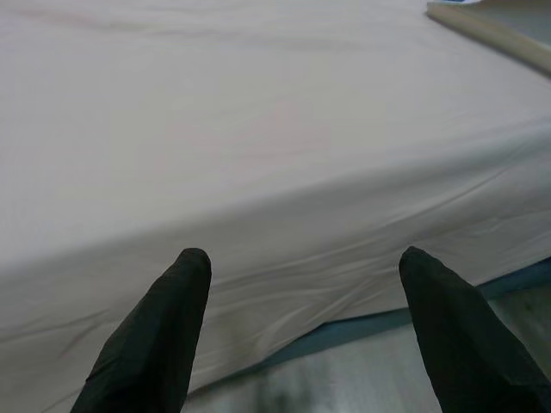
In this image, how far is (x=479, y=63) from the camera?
0.740 feet

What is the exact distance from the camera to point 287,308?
9.89 inches

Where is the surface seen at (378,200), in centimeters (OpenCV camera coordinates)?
(5.5, -0.4, 19.4)

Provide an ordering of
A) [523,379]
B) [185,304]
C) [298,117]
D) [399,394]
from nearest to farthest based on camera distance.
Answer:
[523,379]
[185,304]
[298,117]
[399,394]

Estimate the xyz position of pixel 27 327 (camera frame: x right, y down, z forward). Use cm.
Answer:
(-13.4, 6.5, 18.8)

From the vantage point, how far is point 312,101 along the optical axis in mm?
217

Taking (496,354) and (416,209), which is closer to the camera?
(496,354)

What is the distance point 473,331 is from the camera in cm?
6.9

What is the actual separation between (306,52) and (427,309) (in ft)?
0.678

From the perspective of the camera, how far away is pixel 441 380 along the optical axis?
0.247ft

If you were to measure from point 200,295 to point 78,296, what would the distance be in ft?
0.416

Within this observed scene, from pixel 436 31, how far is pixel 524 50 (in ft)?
0.188

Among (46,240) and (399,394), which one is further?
(399,394)

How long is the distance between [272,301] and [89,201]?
0.420ft

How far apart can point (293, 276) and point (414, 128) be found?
0.372 feet

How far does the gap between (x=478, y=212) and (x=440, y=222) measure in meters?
0.025

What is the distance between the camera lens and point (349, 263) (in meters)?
0.224

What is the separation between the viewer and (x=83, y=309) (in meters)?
0.192

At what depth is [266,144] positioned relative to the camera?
20.1 cm

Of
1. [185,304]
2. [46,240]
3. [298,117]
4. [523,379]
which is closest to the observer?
[523,379]

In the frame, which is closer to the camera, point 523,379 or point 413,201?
point 523,379

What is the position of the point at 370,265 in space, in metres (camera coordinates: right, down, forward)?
(0.061, 0.039, 0.232)

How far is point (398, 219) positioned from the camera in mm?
204
